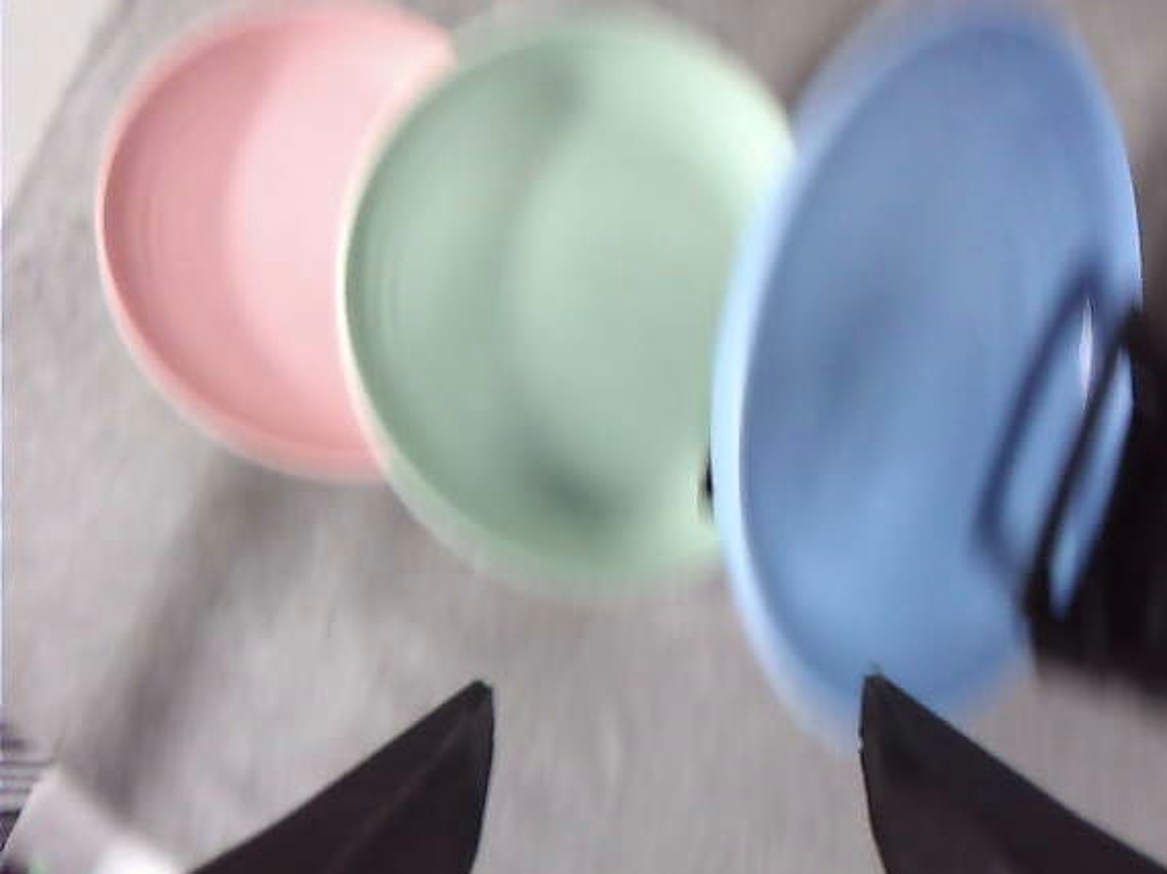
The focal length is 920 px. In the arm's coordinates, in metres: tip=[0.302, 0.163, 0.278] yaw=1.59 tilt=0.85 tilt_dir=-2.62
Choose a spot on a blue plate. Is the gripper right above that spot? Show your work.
Blue plate: at (938, 277)
Going straight down, the gripper lands at: (998, 784)
Error right in the picture: about 0.018 m (measured parallel to the ground, though from here the point appears left of the landing spot)
Error up in the picture: about 0.133 m
Picture right, in the arm's axes = (cos(yaw), sin(yaw)) = (cos(1.59), sin(1.59)) = (-0.019, 1.000)
Picture up, in the arm's axes = (-sin(yaw), cos(yaw)) = (-1.000, -0.019)
Move = error right * picture right + error up * picture up = 0.018 * (-0.019, 1.000) + 0.133 * (-1.000, -0.019) = (-0.133, 0.015) m
Target = tip + move = (0.302, 0.163) + (-0.133, 0.015) = (0.169, 0.178) m
Distance to move = sqrt((-0.133)^2 + 0.015^2) = 0.134 m
Lined up (within 0.02 m)? 0.134 >= 0.02, so no
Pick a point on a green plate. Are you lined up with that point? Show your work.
Green plate: at (553, 209)
Going straight down, the gripper lands at: (998, 784)
Error right in the picture: about -0.119 m
Error up in the picture: about 0.200 m
Picture right, in the arm's axes = (cos(yaw), sin(yaw)) = (cos(1.59), sin(1.59)) = (-0.019, 1.000)
Picture up, in the arm's axes = (-sin(yaw), cos(yaw)) = (-1.000, -0.019)
Move = error right * picture right + error up * picture up = -0.119 * (-0.019, 1.000) + 0.200 * (-1.000, -0.019) = (-0.198, -0.123) m
Target = tip + move = (0.302, 0.163) + (-0.198, -0.123) = (0.104, 0.040) m
Distance to move = sqrt((-0.198)^2 + (-0.123)^2) = 0.233 m
Lined up (within 0.02 m)? 0.233 >= 0.02, so no
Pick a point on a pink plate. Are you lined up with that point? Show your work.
Pink plate: at (238, 144)
Going straight down, the gripper lands at: (998, 784)
Error right in the picture: about -0.272 m
Error up in the picture: about 0.266 m
Picture right, in the arm's axes = (cos(yaw), sin(yaw)) = (cos(1.59), sin(1.59)) = (-0.019, 1.000)
Picture up, in the arm's axes = (-sin(yaw), cos(yaw)) = (-1.000, -0.019)
Move = error right * picture right + error up * picture up = -0.272 * (-0.019, 1.000) + 0.266 * (-1.000, -0.019) = (-0.261, -0.277) m
Target = tip + move = (0.302, 0.163) + (-0.261, -0.277) = (0.041, -0.114) m
Distance to move = sqrt((-0.261)^2 + (-0.277)^2) = 0.381 m
Lined up (within 0.02 m)? 0.381 >= 0.02, so no
